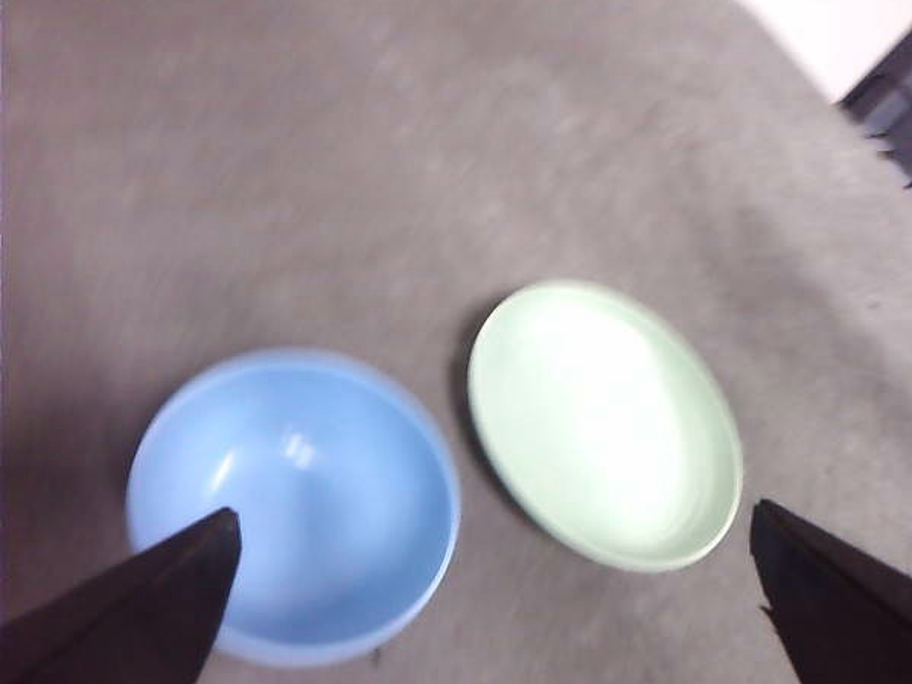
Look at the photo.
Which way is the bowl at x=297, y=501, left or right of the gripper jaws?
left
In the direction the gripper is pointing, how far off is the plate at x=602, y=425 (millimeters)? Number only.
306
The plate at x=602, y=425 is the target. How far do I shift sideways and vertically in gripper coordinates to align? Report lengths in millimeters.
67 to the right; 131 down
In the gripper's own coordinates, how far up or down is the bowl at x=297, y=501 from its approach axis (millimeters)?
114 down
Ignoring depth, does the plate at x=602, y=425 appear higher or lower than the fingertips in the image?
Higher
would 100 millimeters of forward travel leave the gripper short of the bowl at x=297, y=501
Yes
